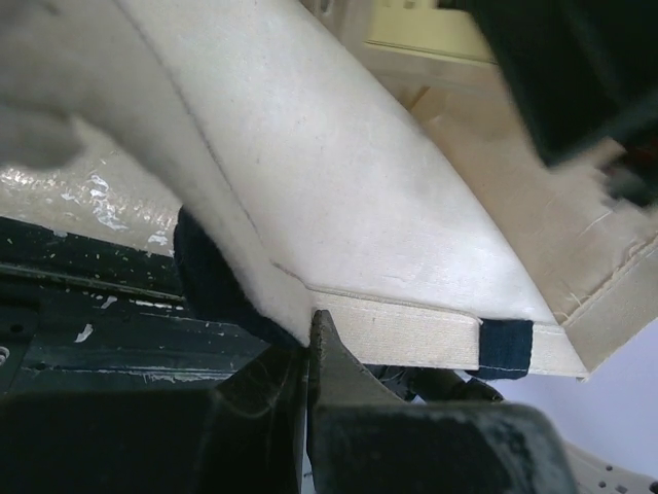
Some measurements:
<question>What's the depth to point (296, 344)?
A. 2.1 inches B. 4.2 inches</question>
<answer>B</answer>
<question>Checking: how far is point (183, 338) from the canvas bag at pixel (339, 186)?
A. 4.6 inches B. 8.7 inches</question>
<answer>B</answer>
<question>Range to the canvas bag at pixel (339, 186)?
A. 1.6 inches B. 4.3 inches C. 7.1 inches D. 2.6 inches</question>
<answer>C</answer>
